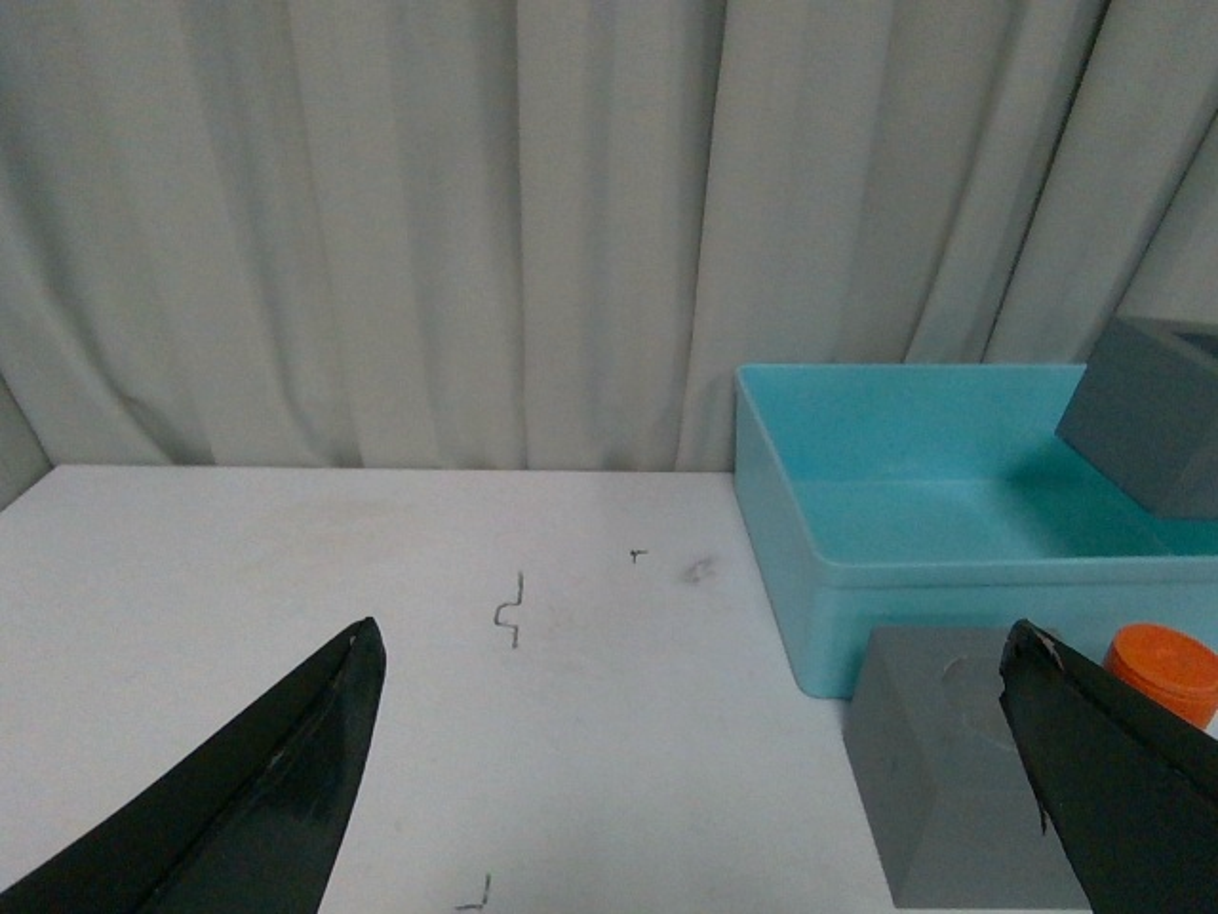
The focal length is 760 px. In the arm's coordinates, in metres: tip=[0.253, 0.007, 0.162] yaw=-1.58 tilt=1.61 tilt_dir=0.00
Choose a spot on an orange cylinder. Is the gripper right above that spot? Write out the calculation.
Orange cylinder: at (1161, 661)
Where the gripper would land: below the picture
Offset right in the picture ≈ 0.243 m
Offset up in the picture ≈ 0.177 m
Picture right, in the arm's axes = (cos(yaw), sin(yaw)) = (cos(-1.58), sin(-1.58)) = (-0.009, -1.000)
Picture up, in the arm's axes = (-sin(yaw), cos(yaw)) = (1.000, -0.009)
Move = offset right · picture right + offset up · picture up = 0.243 · (-0.009, -1.000) + 0.177 · (1.000, -0.009) = (0.175, -0.245) m
Goal = tip + move = (0.253, 0.007) + (0.175, -0.245) = (0.428, -0.238) m
Length of the move = √(0.175² + (-0.245)²) = 0.301 m
Lined up (within 0.02 m)? 0.301 ≥ 0.02, so no
